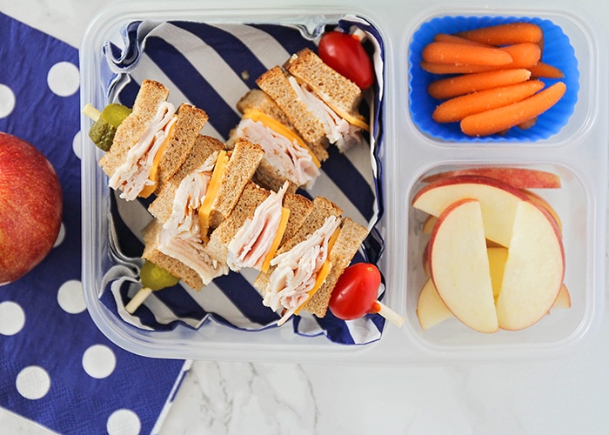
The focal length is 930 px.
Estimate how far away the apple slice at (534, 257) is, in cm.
44.0
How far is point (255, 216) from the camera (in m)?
0.412
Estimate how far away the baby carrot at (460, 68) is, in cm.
44.7
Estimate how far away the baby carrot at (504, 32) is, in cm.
44.7
